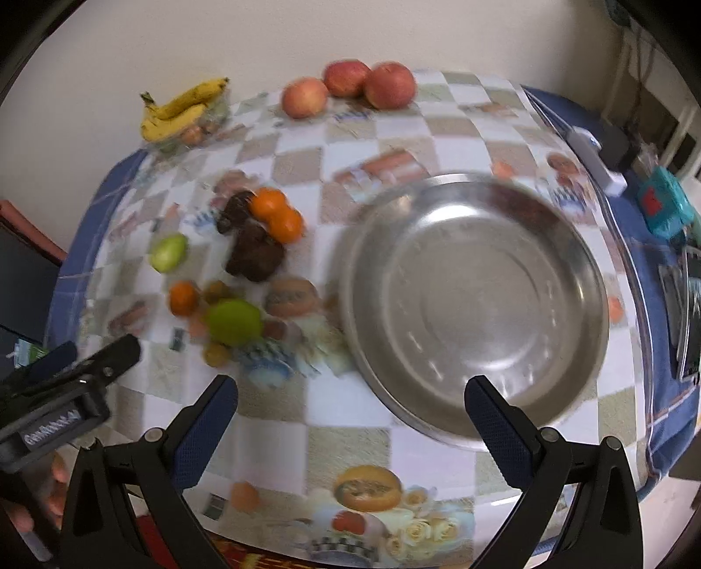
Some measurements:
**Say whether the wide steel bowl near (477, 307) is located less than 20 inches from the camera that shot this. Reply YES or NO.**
YES.

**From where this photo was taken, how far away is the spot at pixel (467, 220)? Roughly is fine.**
Estimated at 23 centimetres.

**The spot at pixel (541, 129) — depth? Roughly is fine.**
Close to 26 centimetres.

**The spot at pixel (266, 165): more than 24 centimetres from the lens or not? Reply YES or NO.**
YES.

